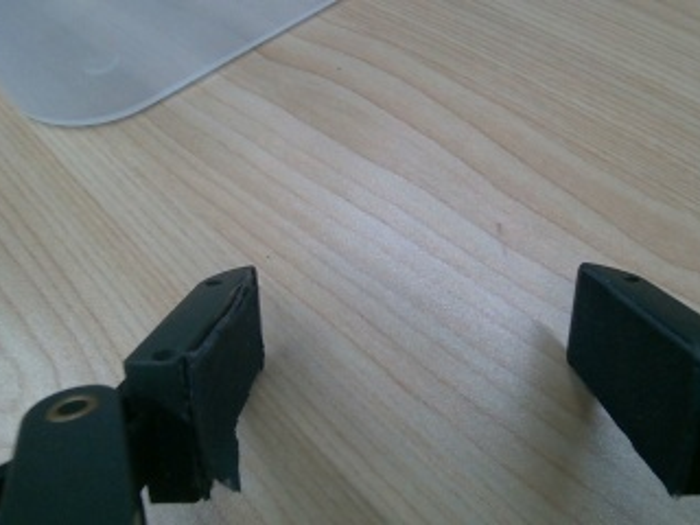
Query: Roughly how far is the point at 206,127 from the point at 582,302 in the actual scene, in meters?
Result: 0.113 m
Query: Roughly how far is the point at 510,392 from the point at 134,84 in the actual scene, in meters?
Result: 0.142 m
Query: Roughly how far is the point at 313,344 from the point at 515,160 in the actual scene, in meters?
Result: 0.076 m
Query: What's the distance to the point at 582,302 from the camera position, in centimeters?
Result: 8.4 cm
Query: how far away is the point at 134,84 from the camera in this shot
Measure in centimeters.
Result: 15.3 cm
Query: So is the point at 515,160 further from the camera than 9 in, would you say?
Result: No
